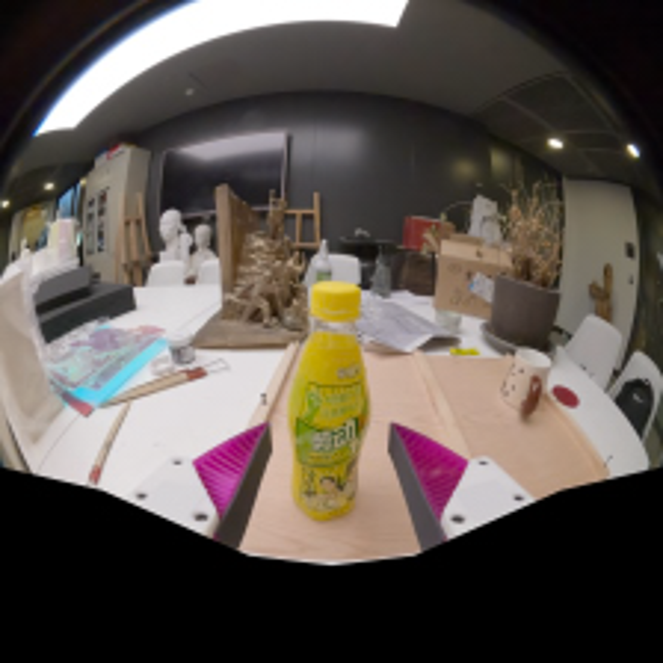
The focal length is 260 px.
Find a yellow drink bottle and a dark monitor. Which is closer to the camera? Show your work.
Yellow drink bottle: at (327, 406), depth ~ 15.9 cm
Dark monitor: at (253, 164), depth ~ 210.7 cm
Depths: 15.9 < 210.7
Closer: yellow drink bottle
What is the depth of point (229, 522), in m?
0.070
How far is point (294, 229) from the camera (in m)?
2.451
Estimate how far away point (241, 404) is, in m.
0.393
